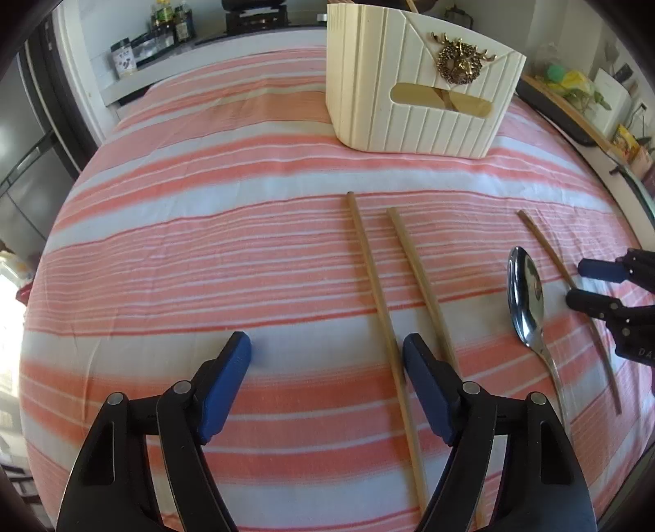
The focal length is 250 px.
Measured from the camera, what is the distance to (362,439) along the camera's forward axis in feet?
0.313

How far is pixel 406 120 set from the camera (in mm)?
164

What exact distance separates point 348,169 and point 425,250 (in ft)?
0.273

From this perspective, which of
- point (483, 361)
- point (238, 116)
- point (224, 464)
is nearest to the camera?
point (224, 464)

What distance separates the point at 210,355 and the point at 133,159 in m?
0.236

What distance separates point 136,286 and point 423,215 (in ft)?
0.635

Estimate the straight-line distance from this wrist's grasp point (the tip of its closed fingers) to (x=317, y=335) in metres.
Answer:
0.012

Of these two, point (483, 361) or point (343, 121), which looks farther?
point (343, 121)

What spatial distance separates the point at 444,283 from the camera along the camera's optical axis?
0.440 ft

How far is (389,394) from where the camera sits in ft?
0.347

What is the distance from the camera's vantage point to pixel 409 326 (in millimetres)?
122

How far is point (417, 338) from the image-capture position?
10.6cm

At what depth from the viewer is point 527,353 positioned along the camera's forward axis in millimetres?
112

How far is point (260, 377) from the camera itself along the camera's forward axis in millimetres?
109

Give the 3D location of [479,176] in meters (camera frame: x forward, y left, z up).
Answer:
(0.185, -0.139, 0.085)

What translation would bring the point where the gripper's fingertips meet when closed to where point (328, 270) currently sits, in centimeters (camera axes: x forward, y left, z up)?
(0.6, -0.2, 3.5)

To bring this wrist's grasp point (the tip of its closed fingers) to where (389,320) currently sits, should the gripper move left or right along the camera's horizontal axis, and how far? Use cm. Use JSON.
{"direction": "right", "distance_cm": 3.3}

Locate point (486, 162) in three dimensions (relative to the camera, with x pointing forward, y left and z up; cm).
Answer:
(19.8, -16.1, 10.8)

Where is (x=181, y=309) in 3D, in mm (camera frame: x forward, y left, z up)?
(123, 79, -21)

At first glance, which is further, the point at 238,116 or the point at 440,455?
the point at 238,116

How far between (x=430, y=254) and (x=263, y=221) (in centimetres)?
10.4

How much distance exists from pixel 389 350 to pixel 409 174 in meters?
0.133

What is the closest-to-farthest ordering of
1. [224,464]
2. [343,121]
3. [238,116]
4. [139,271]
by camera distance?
[224,464] < [139,271] < [343,121] < [238,116]

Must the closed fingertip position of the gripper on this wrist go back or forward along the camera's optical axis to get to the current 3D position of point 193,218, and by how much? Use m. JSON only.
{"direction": "forward", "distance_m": 0.023}

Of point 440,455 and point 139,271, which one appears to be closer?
point 440,455

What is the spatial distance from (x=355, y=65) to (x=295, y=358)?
0.187 m

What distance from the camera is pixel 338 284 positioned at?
0.133 meters
